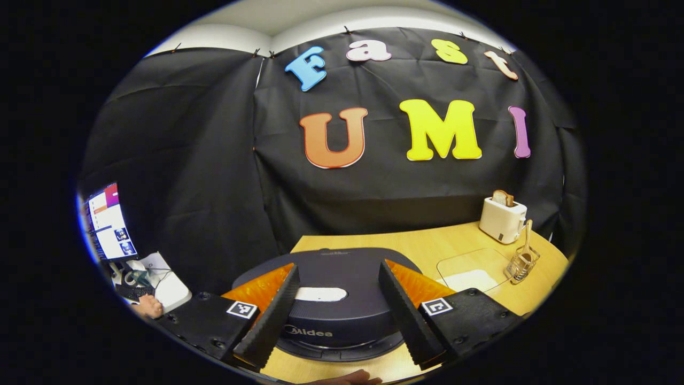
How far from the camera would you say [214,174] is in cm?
59.0

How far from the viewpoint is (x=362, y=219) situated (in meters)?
0.73

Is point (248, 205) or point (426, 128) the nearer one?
point (426, 128)

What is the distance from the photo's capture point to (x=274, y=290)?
0.300ft

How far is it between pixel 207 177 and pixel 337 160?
1.922ft

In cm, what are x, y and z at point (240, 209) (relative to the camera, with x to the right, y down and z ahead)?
(-47.5, 8.6, 69.7)

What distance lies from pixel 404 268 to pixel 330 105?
74.9 centimetres

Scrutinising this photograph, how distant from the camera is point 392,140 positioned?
0.62 m

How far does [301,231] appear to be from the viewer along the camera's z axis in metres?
0.81

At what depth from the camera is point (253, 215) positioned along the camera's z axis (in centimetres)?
74.9

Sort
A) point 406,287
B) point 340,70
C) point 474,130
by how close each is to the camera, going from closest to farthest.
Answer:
point 406,287 < point 474,130 < point 340,70

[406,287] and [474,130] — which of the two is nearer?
[406,287]

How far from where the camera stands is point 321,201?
0.73 m

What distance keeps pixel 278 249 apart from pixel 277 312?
2.924ft

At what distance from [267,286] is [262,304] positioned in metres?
0.03

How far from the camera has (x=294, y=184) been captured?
0.73m

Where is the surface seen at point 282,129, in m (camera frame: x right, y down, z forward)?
(-0.275, -0.340, 0.706)

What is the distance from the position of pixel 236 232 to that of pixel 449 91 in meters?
1.20

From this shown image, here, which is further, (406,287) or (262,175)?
(262,175)

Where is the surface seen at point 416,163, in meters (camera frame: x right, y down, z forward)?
(0.294, -0.136, 0.612)

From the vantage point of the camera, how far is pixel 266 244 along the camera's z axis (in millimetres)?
807

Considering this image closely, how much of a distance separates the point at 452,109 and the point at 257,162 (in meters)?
0.91

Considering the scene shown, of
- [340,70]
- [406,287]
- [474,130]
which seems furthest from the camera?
[340,70]
